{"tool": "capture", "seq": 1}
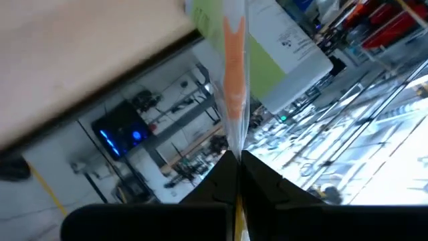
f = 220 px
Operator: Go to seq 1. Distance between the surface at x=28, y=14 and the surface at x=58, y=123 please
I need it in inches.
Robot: 7 inches.
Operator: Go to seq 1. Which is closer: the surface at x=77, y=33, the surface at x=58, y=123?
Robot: The surface at x=77, y=33.
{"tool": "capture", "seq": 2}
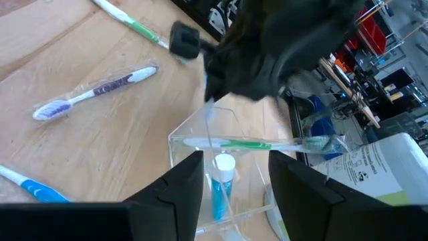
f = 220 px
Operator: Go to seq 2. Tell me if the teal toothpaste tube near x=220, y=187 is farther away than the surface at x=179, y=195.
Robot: Yes.
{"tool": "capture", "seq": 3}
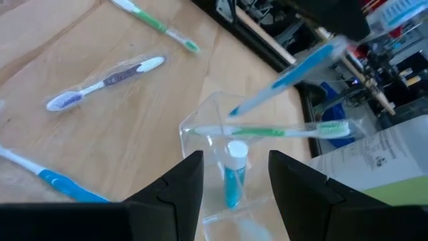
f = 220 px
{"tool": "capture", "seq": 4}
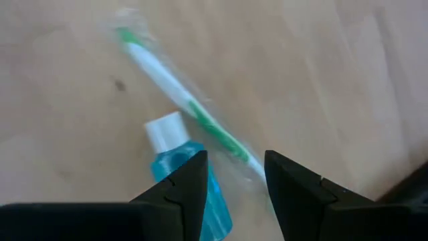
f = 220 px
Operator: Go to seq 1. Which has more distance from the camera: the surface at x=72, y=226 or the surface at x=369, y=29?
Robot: The surface at x=369, y=29.
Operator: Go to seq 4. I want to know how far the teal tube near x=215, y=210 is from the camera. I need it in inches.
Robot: 6 inches.
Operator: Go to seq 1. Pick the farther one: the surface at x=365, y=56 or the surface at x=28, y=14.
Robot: The surface at x=365, y=56.
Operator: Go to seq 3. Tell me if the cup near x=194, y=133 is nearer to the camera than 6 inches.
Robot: No.
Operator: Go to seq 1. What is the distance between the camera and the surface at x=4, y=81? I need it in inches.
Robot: 9 inches.
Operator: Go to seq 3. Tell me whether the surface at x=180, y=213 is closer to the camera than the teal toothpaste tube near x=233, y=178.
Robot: Yes.
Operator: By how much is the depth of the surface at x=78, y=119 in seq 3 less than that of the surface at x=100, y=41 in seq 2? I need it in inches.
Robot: 3 inches.
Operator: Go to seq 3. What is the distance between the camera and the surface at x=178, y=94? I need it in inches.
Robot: 12 inches.
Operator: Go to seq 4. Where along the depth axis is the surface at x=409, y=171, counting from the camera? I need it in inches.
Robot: 8 inches.
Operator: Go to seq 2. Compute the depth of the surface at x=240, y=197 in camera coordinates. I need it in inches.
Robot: 13 inches.
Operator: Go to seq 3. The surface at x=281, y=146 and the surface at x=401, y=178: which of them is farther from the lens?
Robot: The surface at x=281, y=146.
